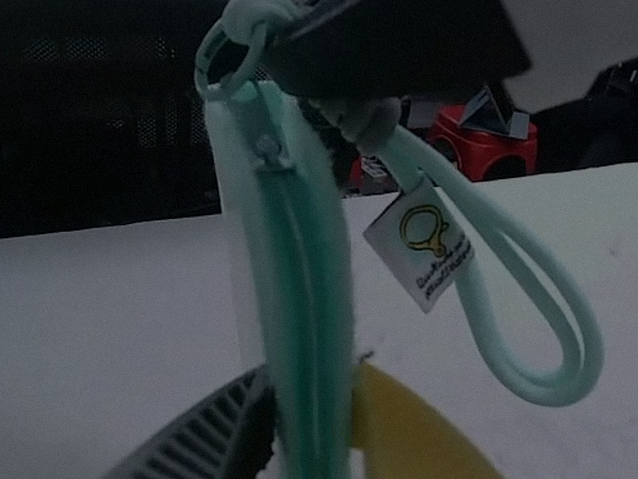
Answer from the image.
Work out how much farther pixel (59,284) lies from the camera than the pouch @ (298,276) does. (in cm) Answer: 31.0 centimetres
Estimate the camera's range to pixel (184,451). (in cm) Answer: 9.7 centimetres
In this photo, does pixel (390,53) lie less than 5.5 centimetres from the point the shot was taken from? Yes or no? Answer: no
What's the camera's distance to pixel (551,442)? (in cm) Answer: 34.1 centimetres
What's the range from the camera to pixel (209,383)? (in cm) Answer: 35.4 centimetres
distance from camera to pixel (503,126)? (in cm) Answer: 156.4 centimetres
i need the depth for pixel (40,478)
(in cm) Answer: 28.8 centimetres
